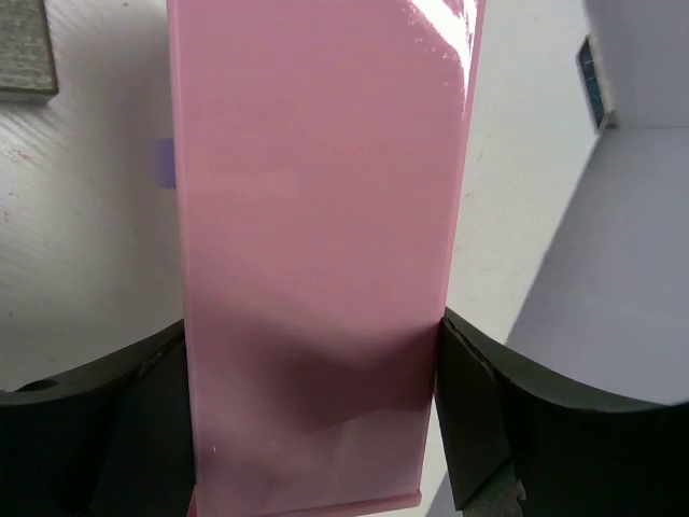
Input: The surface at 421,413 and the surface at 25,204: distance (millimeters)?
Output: 155 mm.
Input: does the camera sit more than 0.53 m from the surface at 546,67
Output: No.
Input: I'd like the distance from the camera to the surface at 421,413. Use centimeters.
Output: 12.7 cm.
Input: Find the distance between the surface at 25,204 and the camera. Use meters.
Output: 0.149 m.
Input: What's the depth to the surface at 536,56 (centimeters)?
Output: 35.8 cm.
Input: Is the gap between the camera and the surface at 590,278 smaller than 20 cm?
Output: No.
